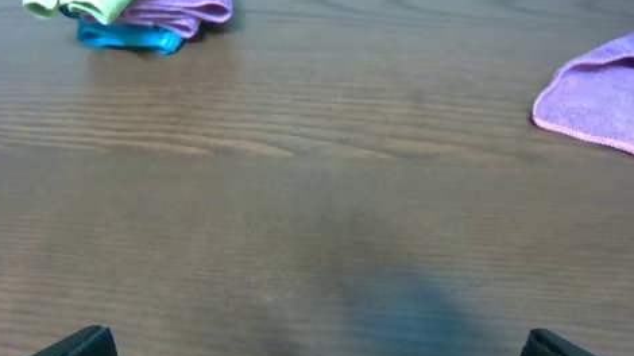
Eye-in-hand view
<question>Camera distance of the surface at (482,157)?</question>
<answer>Close to 31.4 cm.</answer>
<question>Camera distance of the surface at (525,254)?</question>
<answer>Close to 25.6 cm.</answer>
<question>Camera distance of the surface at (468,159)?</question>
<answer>Close to 31.2 cm.</answer>
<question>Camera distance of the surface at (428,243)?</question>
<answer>Close to 26.3 cm.</answer>
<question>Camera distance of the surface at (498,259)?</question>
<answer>Close to 25.4 cm.</answer>
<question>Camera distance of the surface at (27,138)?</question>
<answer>Close to 33.6 cm.</answer>
